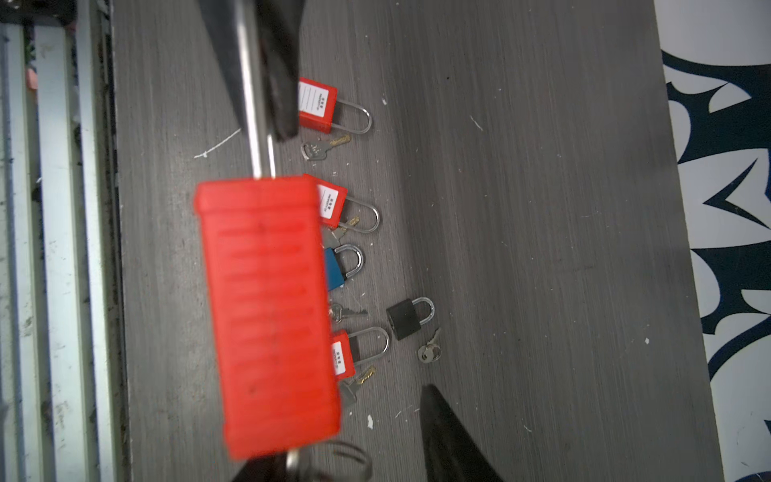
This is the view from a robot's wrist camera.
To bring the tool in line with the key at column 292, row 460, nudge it left.
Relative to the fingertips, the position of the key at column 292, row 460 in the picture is lower.
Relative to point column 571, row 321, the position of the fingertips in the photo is lower.
